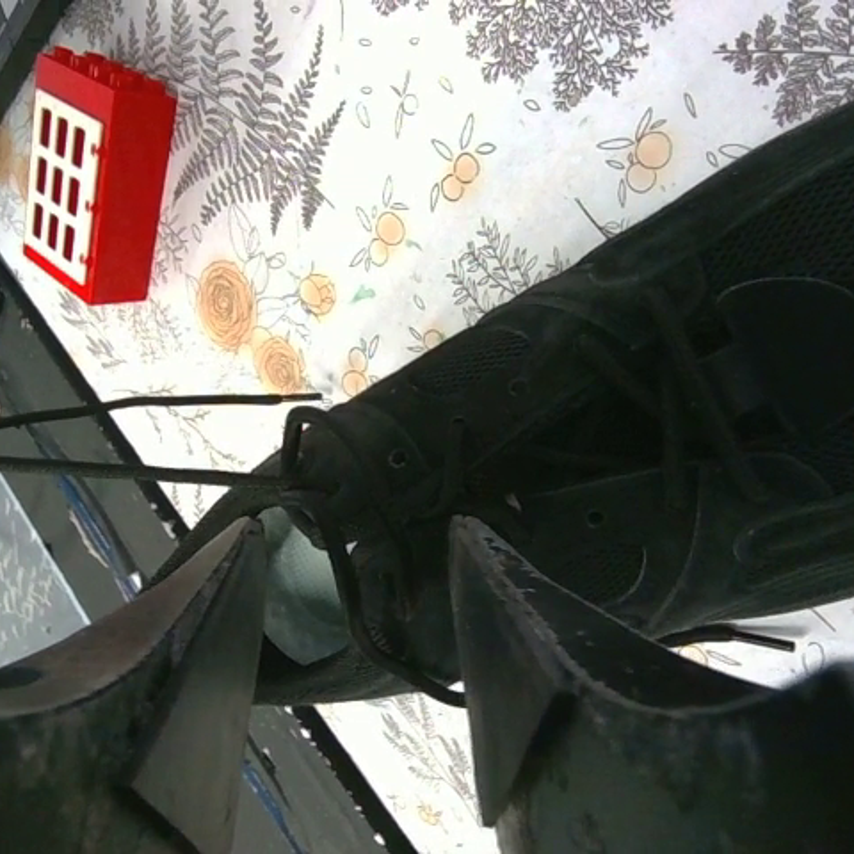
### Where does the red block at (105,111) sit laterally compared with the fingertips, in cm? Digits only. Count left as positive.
+10.6

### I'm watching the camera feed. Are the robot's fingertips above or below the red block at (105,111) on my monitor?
below

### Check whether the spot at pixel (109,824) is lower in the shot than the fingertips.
yes

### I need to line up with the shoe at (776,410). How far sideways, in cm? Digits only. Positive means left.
-7.7

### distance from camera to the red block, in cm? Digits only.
31.8

